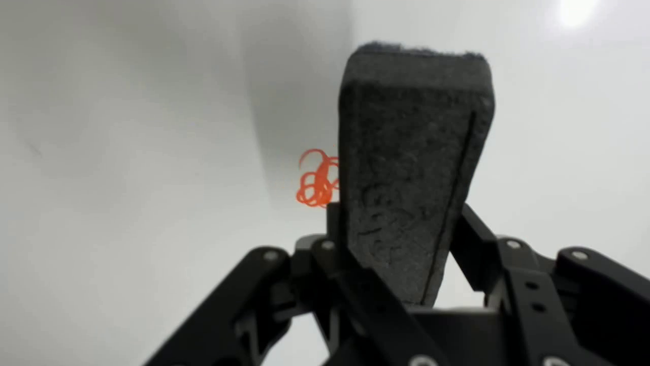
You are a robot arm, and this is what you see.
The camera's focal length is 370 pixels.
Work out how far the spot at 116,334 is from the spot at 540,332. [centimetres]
44.8 cm
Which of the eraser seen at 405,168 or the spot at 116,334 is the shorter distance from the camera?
the eraser seen at 405,168
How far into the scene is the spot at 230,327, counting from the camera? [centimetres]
8.8 cm
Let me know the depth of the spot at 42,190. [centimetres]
31.1 cm
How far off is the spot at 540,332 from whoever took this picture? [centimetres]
7.8 cm
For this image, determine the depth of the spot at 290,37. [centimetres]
23.7 cm
